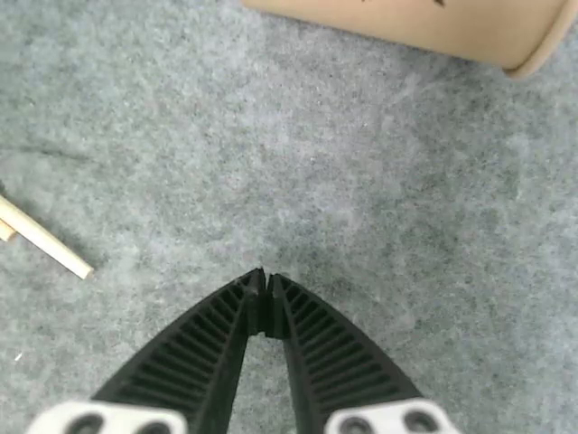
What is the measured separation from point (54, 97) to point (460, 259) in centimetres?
14.7

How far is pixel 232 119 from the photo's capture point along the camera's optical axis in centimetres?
13.9

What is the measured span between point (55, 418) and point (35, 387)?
0.254 ft

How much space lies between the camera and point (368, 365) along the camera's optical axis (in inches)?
3.46

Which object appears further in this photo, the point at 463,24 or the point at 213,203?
the point at 213,203

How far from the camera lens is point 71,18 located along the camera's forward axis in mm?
143

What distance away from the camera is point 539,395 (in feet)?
0.427

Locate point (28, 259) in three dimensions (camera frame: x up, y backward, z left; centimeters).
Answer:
(-1.4, -13.4, 8.8)

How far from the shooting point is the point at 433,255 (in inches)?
5.28

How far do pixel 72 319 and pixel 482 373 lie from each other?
133 mm

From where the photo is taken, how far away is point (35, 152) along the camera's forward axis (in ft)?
0.453

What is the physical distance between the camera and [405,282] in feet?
0.438

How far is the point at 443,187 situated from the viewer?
13.6 centimetres

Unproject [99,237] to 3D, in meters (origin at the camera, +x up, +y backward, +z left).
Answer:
(-0.007, -0.135, 0.065)

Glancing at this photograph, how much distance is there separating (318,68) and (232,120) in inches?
1.37

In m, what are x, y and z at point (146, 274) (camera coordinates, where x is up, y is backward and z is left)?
(-0.019, -0.134, 0.050)

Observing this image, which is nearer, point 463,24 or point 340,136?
point 463,24

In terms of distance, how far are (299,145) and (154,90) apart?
53 mm

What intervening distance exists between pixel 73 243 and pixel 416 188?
0.378ft

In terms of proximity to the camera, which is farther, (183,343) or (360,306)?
(360,306)

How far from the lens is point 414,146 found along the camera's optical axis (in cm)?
13.8
